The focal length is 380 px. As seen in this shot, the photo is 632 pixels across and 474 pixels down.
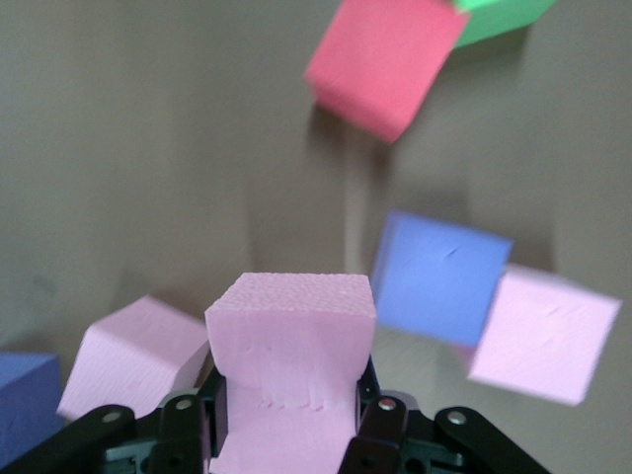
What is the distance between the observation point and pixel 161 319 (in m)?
0.269

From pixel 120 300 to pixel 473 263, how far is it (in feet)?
0.817

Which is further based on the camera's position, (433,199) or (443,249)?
(433,199)

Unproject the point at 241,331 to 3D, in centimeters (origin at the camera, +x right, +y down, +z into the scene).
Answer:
(-2.7, 3.1, 13.1)

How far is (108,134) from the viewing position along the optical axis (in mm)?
270

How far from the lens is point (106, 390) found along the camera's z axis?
232mm

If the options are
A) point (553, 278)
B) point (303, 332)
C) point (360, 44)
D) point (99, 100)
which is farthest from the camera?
point (99, 100)

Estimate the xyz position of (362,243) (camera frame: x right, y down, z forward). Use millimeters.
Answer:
(30, 2, 266)

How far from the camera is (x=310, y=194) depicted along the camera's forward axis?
10.41 inches

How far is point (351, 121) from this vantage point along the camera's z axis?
0.839ft

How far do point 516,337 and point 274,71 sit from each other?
0.221 metres

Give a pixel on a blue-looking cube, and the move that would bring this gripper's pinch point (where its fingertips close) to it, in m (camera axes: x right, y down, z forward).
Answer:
[25, 400], offset (-0.197, 0.050, 0.104)

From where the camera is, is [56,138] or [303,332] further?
[56,138]

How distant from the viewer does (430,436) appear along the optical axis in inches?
4.28

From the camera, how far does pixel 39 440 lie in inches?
11.11

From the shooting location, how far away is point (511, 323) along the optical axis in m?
0.204

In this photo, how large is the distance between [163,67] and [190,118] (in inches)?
1.53

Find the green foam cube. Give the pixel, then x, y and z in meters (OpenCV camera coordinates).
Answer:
(504, 15), at (0.101, -0.124, 0.207)

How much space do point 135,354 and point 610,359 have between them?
0.314m
